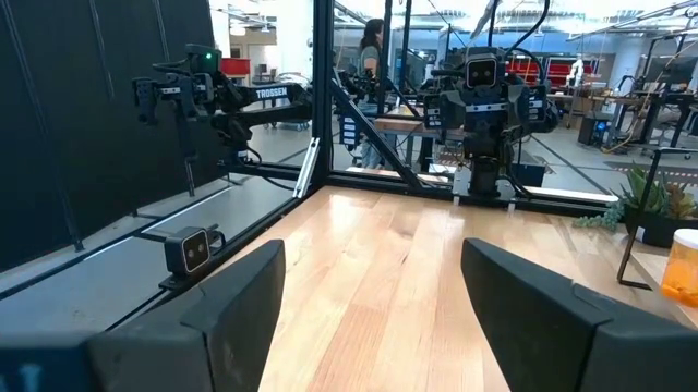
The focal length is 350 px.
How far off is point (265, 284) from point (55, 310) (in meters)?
2.33

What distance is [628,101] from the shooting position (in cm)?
456.6

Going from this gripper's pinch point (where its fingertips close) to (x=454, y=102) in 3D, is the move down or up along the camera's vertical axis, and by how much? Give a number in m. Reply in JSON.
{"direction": "up", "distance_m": 0.166}

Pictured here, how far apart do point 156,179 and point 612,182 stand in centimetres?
412.2

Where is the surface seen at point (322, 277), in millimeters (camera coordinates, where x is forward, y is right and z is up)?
(456, -32, -104)

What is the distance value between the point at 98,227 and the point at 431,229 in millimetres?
2678

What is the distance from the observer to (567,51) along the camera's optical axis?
15.091 ft

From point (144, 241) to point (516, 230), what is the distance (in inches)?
103.17

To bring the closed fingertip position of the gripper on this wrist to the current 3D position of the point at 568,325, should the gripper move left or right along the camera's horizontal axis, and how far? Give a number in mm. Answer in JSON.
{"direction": "right", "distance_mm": 32}

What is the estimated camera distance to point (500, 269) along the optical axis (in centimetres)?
9.2

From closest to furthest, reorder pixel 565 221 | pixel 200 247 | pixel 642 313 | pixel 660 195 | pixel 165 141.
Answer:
1. pixel 642 313
2. pixel 200 247
3. pixel 660 195
4. pixel 565 221
5. pixel 165 141

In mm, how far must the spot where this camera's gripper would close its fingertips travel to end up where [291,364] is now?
251

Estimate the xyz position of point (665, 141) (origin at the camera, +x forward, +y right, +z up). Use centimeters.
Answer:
(461.3, 416.9, 72.0)

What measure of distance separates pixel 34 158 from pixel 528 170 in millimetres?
2887

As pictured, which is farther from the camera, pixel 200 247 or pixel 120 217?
pixel 120 217

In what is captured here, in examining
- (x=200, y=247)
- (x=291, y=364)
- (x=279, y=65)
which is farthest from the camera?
(x=279, y=65)

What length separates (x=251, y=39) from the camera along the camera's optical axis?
4300 mm

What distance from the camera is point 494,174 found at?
71.0 centimetres

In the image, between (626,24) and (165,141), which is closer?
(165,141)

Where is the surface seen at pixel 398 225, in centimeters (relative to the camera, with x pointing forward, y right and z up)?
(61.7, 8.9, -5.2)

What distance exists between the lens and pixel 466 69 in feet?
1.86

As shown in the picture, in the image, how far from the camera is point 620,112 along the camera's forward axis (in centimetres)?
465.7

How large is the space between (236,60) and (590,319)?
4434 mm

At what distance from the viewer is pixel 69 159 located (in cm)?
218.6

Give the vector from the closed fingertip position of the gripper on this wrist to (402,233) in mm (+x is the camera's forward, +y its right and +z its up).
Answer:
(478, 81, -43)

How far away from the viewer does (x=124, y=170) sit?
2.58 metres

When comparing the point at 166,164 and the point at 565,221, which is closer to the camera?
the point at 565,221
